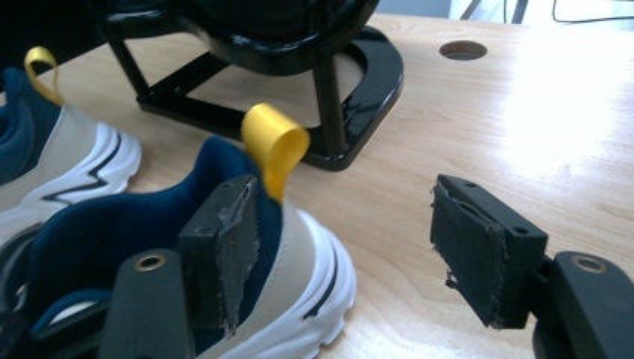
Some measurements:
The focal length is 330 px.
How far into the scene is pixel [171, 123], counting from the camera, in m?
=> approx. 0.339 metres
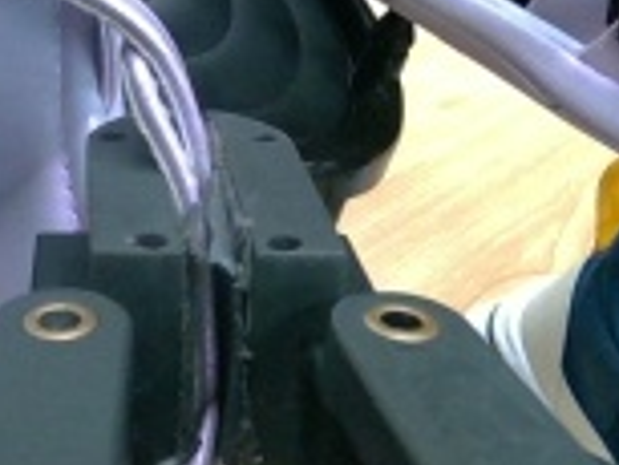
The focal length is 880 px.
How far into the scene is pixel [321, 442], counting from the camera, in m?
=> approx. 0.085 metres
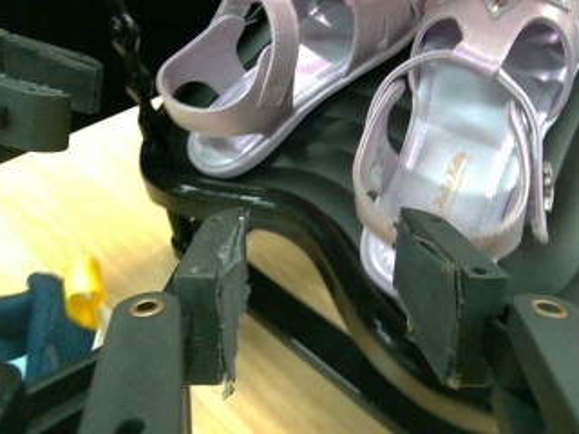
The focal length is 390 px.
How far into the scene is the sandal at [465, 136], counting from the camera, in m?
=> approx. 0.174 metres
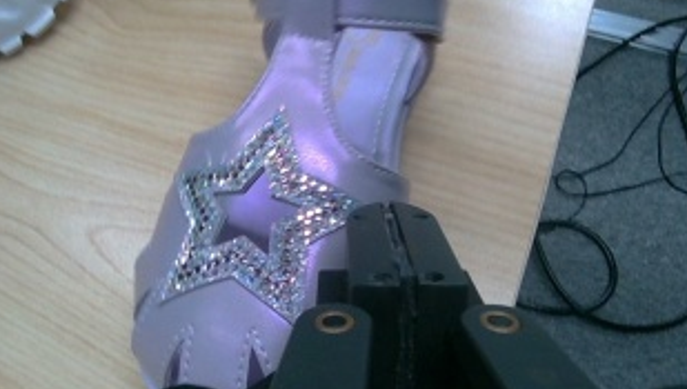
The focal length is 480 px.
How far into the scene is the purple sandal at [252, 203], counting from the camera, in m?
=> approx. 0.130 metres
